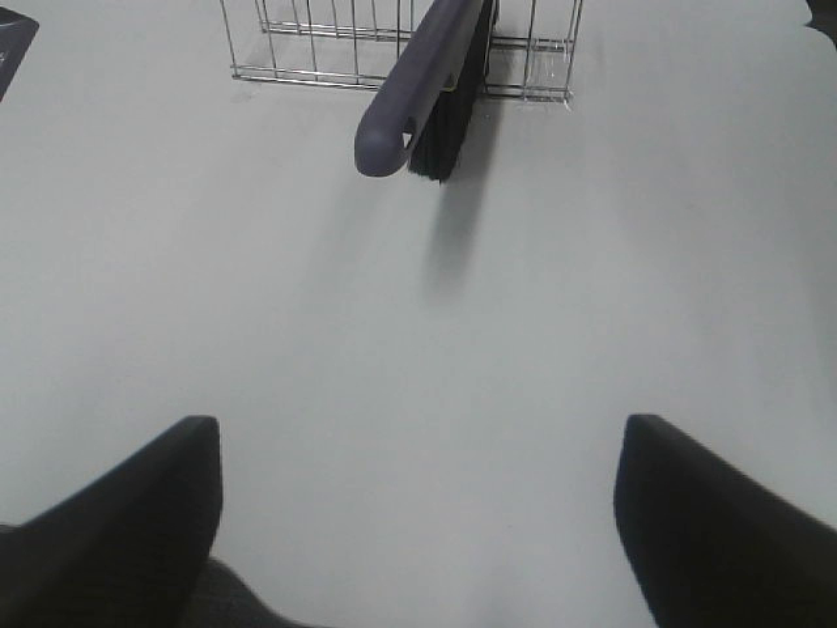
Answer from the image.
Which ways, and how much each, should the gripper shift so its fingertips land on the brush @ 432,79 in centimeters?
Right by 1.3 centimetres; up by 5.2 centimetres; forward by 28.6 centimetres
